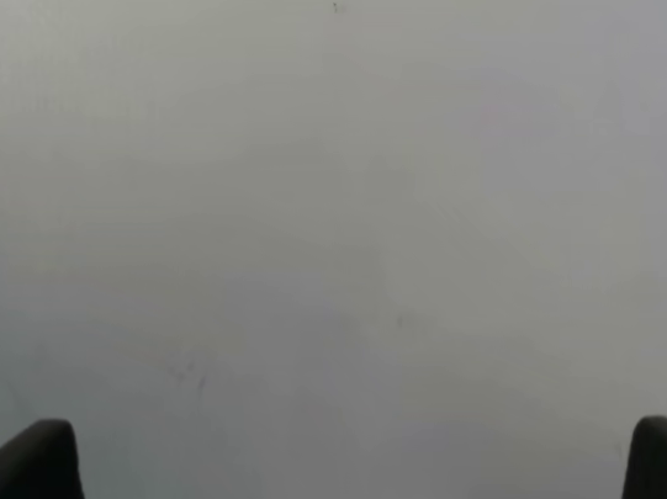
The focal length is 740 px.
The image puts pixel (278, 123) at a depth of 0.198 m.
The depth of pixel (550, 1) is 0.197 m.
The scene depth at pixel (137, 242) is 0.200 m.
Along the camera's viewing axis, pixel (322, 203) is 0.200 m out.
